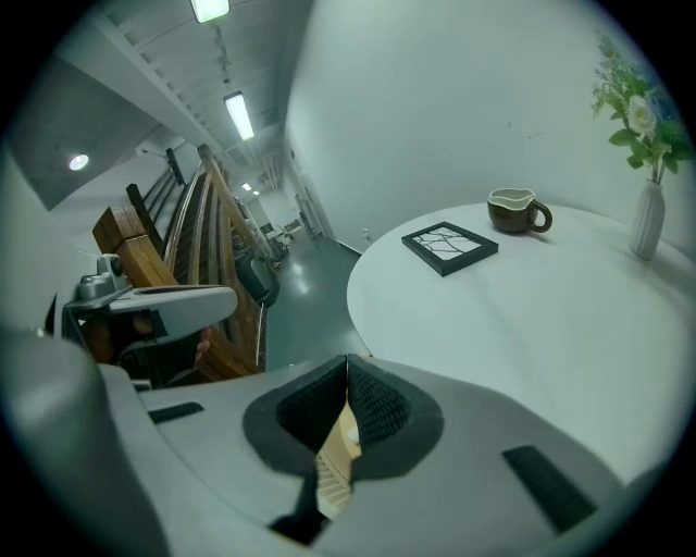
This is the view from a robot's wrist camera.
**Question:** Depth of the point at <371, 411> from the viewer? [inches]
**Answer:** 3 in

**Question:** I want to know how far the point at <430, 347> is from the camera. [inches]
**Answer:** 6 in

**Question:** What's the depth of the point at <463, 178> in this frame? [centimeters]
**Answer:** 47 cm

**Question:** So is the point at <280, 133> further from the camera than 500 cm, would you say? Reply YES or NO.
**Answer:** NO

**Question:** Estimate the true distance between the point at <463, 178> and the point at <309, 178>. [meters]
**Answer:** 2.35 m

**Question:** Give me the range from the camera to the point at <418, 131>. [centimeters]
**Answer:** 51 cm

